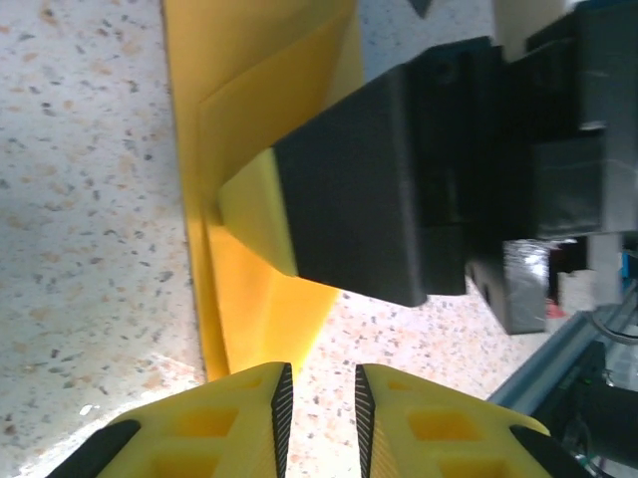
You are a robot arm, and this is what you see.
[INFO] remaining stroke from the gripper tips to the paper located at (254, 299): 5.0 centimeters
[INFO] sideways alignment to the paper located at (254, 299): left 2.6 centimeters
